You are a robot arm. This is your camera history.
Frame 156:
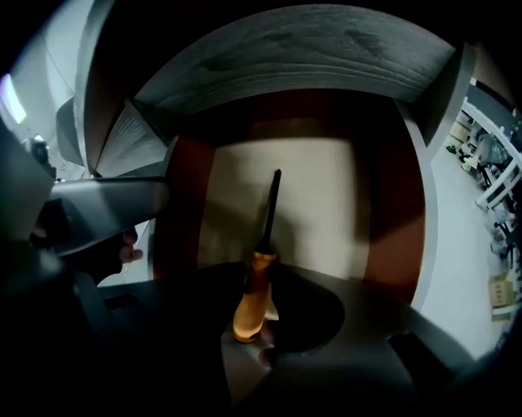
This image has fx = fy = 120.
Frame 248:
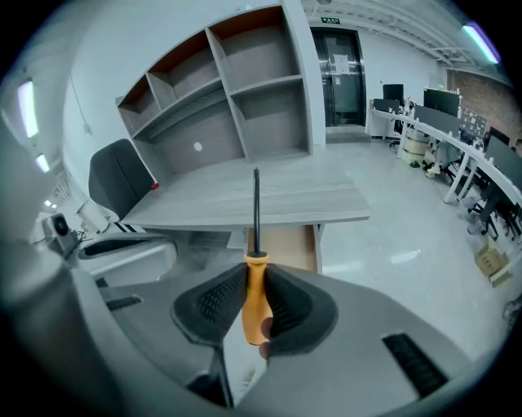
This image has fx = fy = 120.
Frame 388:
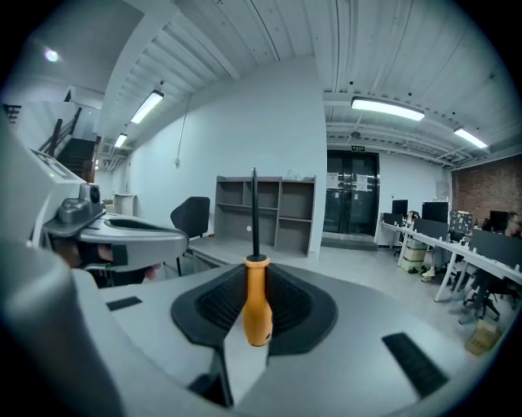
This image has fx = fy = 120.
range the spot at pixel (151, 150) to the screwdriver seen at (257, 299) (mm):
3291
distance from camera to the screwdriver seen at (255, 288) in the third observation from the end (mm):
99
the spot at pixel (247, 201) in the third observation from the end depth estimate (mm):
122
